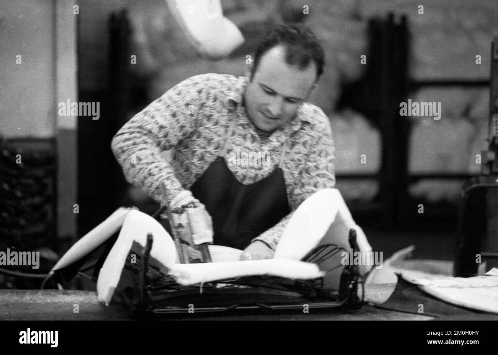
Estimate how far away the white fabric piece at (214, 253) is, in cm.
300.0
